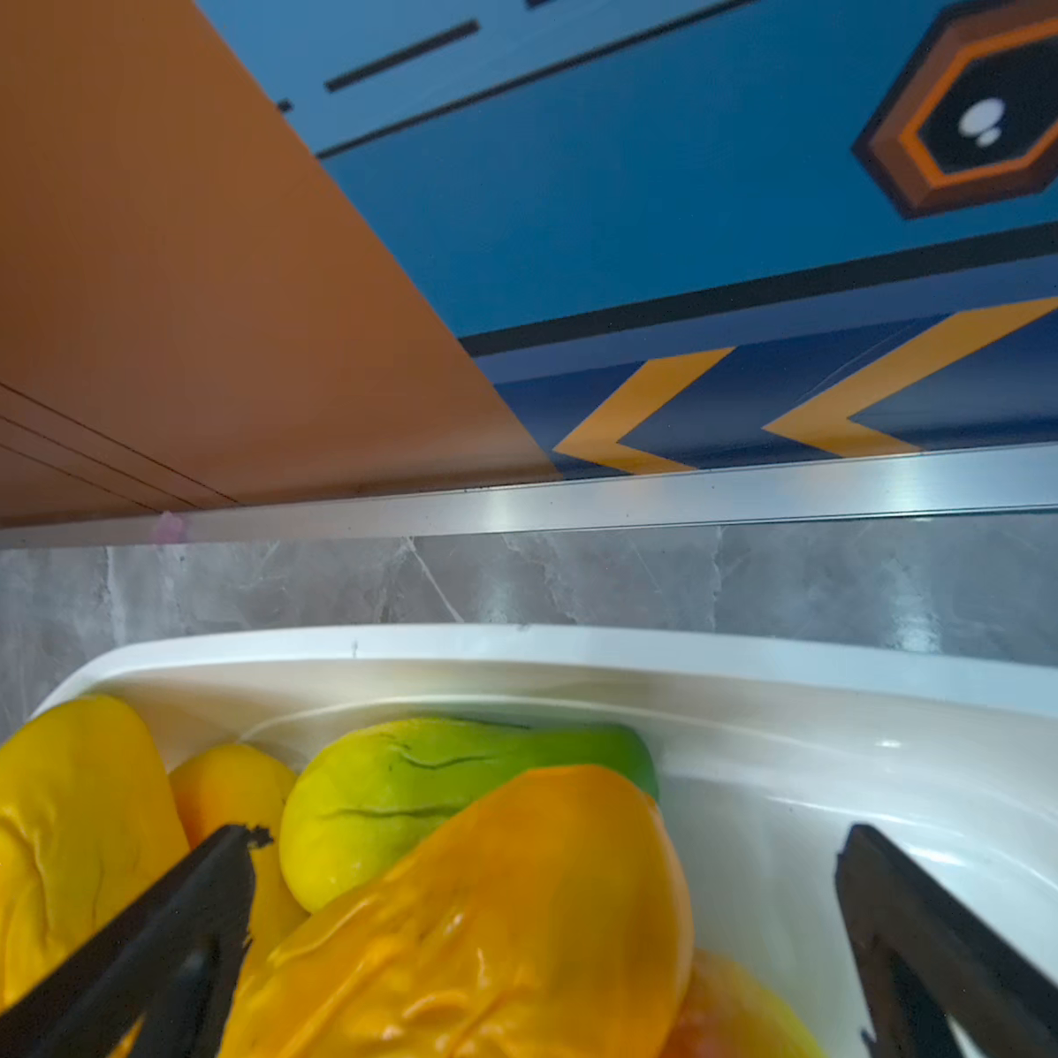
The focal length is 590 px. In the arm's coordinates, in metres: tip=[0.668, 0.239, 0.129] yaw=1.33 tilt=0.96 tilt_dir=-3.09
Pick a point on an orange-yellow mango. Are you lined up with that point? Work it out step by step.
Orange-yellow mango: pixel (494, 927)
Where the gripper would land if lowered straight down: (599, 849)
Gap right in the image ≈ -0.017 m
Gap up in the image ≈ -0.011 m
Image right, in the arm's axes = (cos(yaw), sin(yaw)) = (cos(1.33), sin(1.33)) = (0.238, 0.971)
Image up, in the arm's axes = (-sin(yaw), cos(yaw)) = (-0.971, 0.238)
Move = gap right * image right + gap up * image up = -0.017 * (0.238, 0.971) + (-0.011) * (-0.971, 0.238) = (0.007, -0.019) m
New position = tip + move = (0.668, 0.239) + (0.007, -0.019) = (0.675, 0.220) m
Length of the move = sqrt(0.007^2 + (-0.019)^2) = 0.02025 m
Lined up (within 0.02 m)? 0.02025 >= 0.02, so no
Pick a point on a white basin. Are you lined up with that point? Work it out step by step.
White basin: pixel (634, 647)
Where the gripper would land if lowered straight down: (599, 849)
Gap right in the image ≈ 0.008 m
Gap up in the image ≈ 0.038 m
Image right, in the arm's axes = (cos(yaw), sin(yaw)) = (cos(1.33), sin(1.33)) = (0.238, 0.971)
Image up, in the arm's axes = (-sin(yaw), cos(yaw)) = (-0.971, 0.238)
Move = gap right * image right + gap up * image up = 0.008 * (0.238, 0.971) + 0.038 * (-0.971, 0.238) = (-0.035, 0.017) m
New position = tip + move = (0.668, 0.239) + (-0.035, 0.017) = (0.633, 0.256) m
Length of the move = sqrt((-0.035)^2 + 0.017^2) = 0.039 m
Lined up (within 0.02 m)? 0.039 >= 0.02, so no
